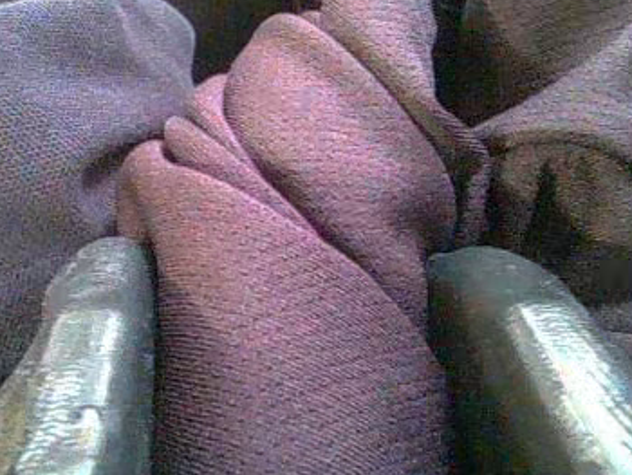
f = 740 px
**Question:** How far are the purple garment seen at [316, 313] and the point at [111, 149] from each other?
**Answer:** ~1.9 inches

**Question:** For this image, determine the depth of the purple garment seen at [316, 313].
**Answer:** ~3.2 inches

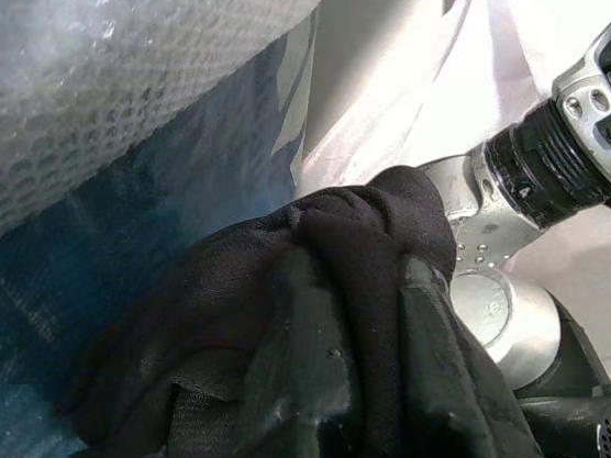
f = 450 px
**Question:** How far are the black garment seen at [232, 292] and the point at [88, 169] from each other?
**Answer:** ~3.6 inches

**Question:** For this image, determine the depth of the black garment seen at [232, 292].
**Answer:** ~4.3 inches

